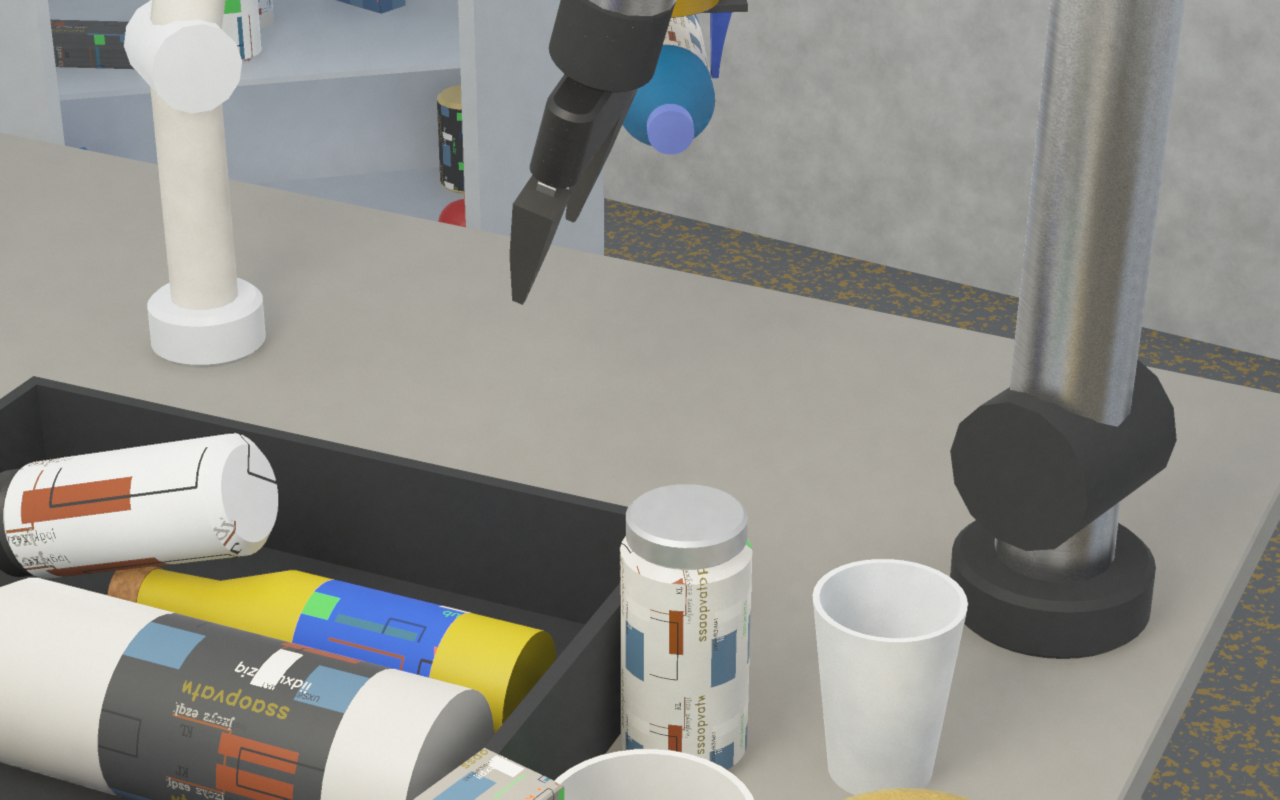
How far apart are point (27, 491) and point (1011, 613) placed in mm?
502

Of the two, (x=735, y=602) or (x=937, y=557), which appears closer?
(x=735, y=602)

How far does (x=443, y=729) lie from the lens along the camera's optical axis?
1045mm

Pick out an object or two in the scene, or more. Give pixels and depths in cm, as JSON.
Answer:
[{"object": "jar", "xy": [137, 508], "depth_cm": 116.9}]

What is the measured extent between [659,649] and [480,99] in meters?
1.08

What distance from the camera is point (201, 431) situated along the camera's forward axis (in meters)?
1.31

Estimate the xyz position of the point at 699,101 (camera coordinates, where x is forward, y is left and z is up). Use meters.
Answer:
(1.574, -0.039, 0.196)

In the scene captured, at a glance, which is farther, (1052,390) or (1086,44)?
(1052,390)

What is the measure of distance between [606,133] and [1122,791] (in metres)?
0.48

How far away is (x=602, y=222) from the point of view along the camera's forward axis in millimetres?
2572

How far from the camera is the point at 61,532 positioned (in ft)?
3.90

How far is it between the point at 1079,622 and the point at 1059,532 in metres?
0.05

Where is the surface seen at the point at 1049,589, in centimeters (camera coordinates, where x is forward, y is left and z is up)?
(123.1, -21.0, -9.7)

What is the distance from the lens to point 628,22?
4.245 feet

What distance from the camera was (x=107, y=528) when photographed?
3.867ft

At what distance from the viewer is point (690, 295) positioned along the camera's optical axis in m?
1.63

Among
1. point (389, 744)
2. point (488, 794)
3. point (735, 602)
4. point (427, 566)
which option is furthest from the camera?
point (427, 566)

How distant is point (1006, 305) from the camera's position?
11.898 ft
